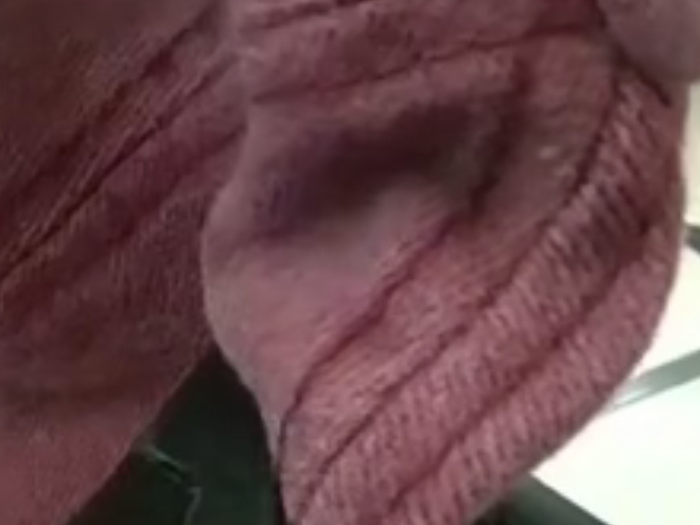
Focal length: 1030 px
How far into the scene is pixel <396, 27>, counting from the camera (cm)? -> 8.1 cm
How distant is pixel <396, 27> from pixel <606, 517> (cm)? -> 180.1 cm
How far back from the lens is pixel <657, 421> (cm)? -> 194.7 cm
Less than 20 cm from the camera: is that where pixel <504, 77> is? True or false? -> true
